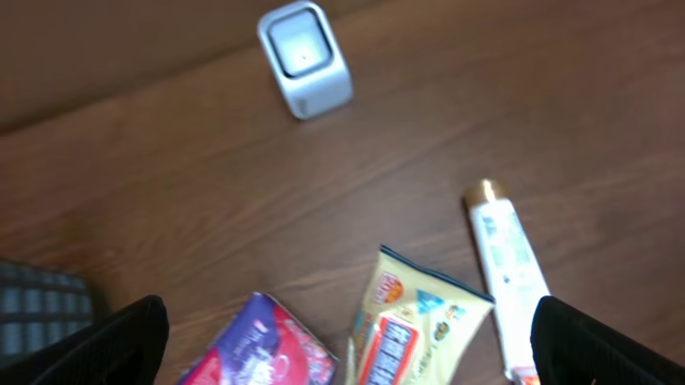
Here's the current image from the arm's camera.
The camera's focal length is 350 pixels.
**Question:** What's the camera's distance to the point at 531,35? Reply in plain English.
**Answer:** 501 mm, roughly.

**Question:** What's the camera's distance to the point at 619,160? Reply in plain English.
**Answer:** 431 mm, roughly.

**Question:** What's the camera's distance to the point at 60,224? Reply in plain English.
**Answer:** 499 mm, roughly.

